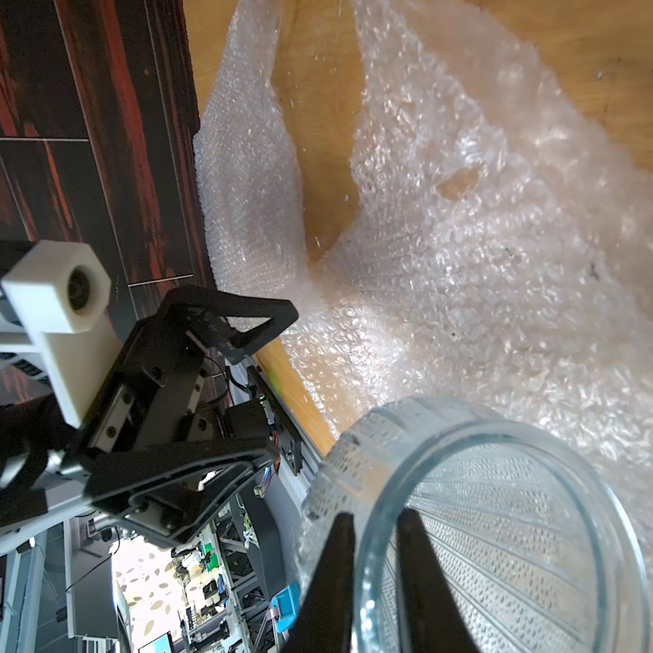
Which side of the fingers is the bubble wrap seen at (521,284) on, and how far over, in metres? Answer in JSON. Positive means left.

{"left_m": -0.066}

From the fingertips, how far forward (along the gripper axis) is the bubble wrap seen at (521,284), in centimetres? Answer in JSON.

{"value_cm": 8.7}

